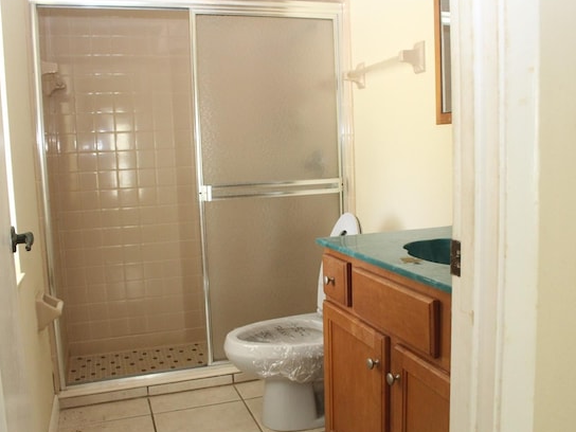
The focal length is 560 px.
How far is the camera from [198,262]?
3460 millimetres

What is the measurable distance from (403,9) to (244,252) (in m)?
1.34

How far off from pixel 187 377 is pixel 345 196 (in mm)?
1212

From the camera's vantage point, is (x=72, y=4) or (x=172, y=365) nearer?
(x=72, y=4)

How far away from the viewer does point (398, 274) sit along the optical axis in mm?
1460

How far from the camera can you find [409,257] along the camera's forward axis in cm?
154

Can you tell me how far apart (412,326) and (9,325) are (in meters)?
0.93

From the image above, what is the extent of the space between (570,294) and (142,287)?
289 centimetres

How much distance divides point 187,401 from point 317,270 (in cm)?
91

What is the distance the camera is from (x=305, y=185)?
9.37 feet

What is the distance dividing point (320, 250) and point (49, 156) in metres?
1.63

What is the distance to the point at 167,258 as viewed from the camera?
341 centimetres

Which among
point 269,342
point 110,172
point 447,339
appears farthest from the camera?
point 110,172

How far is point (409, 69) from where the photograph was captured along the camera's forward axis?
2191mm

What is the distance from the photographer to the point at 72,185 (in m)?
3.21

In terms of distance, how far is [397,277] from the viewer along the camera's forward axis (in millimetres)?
1478

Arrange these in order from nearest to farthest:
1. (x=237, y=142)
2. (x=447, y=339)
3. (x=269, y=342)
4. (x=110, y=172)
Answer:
(x=447, y=339) → (x=269, y=342) → (x=237, y=142) → (x=110, y=172)

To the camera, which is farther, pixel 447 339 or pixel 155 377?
pixel 155 377

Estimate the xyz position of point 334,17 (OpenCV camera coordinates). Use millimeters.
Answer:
(233, -1003, 2805)

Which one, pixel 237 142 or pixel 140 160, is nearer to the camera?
pixel 237 142

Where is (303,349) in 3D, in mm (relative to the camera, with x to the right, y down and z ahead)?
(59, 518, 2152)

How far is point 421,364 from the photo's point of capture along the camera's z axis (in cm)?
137

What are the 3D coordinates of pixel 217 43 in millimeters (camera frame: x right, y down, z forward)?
(-336, -820, 2645)
